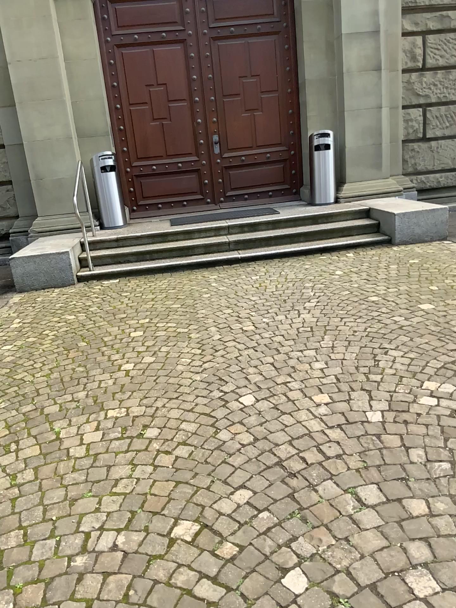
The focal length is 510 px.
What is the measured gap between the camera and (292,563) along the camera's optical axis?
173 centimetres

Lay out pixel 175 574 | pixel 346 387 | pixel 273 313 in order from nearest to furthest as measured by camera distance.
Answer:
pixel 175 574 < pixel 346 387 < pixel 273 313

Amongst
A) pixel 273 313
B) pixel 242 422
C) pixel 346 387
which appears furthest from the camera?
pixel 273 313

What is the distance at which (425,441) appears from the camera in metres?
2.30

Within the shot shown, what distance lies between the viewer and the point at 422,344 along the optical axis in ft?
10.8

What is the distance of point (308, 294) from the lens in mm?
4590

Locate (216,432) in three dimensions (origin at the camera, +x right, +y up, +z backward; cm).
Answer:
(-6, -69, -257)

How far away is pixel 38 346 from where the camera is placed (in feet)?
13.3

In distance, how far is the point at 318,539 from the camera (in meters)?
1.82

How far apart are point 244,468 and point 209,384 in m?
0.88

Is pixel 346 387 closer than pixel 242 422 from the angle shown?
No

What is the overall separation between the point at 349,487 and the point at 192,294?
314 centimetres

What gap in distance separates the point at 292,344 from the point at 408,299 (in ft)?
3.97

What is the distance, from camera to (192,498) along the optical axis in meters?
2.10

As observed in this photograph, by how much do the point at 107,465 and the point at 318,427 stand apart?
1038 millimetres

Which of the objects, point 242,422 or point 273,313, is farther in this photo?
point 273,313

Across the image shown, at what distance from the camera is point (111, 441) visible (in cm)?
257

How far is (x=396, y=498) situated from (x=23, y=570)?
142 centimetres

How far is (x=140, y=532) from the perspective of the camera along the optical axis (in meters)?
1.95

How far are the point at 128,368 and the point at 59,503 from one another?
134cm

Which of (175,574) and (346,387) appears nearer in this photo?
(175,574)

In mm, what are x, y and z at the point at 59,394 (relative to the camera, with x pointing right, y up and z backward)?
(-1051, -608, -3172)

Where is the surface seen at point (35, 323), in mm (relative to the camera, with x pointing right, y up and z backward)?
(-1762, -237, -4660)
